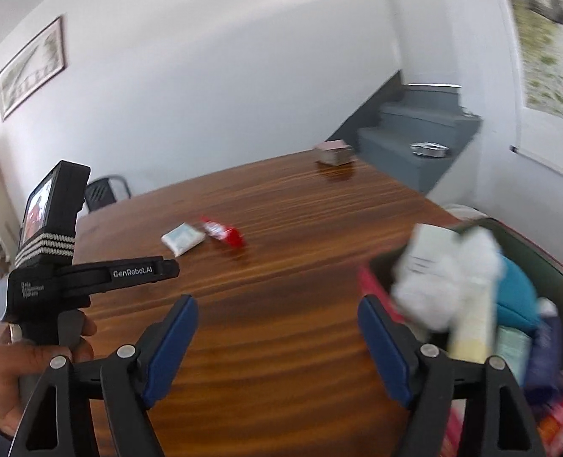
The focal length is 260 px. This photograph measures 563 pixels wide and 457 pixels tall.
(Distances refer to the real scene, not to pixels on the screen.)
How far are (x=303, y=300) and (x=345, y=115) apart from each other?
6.192ft

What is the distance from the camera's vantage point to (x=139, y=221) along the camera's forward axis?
22.72 inches

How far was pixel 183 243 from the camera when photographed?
0.396 meters

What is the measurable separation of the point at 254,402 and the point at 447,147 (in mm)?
1420

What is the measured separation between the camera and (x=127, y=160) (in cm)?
178.7

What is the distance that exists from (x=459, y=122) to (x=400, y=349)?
1.400 meters

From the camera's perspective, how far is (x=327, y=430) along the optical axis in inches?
5.61

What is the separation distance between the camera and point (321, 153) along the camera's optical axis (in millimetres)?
662

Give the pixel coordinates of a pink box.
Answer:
(379, 287)

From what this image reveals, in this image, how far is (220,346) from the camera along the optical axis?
0.230m

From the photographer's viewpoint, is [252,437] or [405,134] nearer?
[252,437]

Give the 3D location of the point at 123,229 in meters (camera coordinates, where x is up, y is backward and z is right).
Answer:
(-0.003, -0.554, -0.383)

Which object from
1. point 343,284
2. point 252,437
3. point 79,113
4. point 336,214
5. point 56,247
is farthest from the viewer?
point 79,113

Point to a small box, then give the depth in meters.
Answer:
(335, 151), 0.618 meters

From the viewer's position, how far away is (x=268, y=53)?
5.080 feet

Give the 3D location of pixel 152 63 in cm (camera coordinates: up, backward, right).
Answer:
(121.3, -145.9, -93.6)

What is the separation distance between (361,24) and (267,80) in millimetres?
892

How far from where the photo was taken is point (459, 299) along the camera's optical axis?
0.133 metres

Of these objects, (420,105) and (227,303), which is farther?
(420,105)
